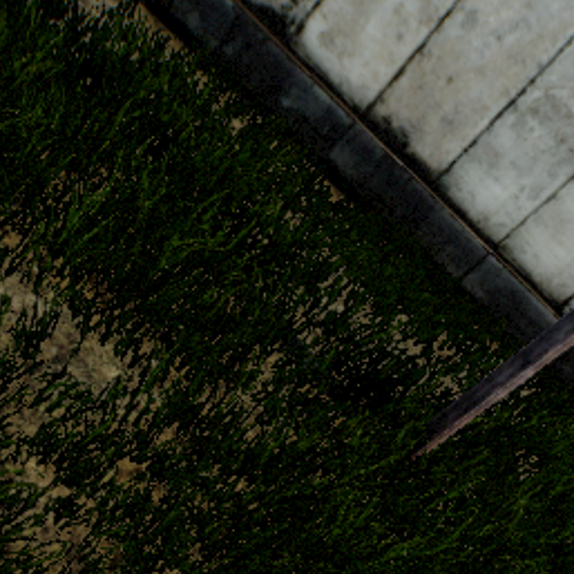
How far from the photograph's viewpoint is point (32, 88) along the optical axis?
5.98 m

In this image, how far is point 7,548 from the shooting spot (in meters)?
3.43

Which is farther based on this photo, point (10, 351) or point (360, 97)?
point (360, 97)

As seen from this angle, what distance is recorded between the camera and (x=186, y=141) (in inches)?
270

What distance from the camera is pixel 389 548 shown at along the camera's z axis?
15.9 ft

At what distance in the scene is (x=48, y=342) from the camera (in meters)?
4.61

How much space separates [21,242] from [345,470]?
2.66 metres

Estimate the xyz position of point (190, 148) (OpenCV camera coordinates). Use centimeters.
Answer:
(-92, -125, 728)

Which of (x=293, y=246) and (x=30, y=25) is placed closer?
(x=30, y=25)

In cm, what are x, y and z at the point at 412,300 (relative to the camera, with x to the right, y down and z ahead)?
(148, 22, 853)

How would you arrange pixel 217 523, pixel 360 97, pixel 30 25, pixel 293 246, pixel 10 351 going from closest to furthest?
pixel 217 523, pixel 10 351, pixel 30 25, pixel 293 246, pixel 360 97

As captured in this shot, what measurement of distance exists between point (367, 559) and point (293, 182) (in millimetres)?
5001

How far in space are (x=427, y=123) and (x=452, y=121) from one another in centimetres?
30

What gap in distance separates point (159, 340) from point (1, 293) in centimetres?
128

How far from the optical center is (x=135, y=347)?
4999 millimetres

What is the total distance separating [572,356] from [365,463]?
18.5 feet

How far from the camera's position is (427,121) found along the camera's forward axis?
9.30 meters

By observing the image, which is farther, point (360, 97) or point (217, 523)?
point (360, 97)

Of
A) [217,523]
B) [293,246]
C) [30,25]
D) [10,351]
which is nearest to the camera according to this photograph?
[217,523]

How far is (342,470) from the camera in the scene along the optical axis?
484 centimetres

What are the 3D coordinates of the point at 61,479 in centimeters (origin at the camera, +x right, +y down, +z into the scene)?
(-121, 105, 375)

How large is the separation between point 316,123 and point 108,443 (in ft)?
21.5

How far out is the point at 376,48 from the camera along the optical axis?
360 inches
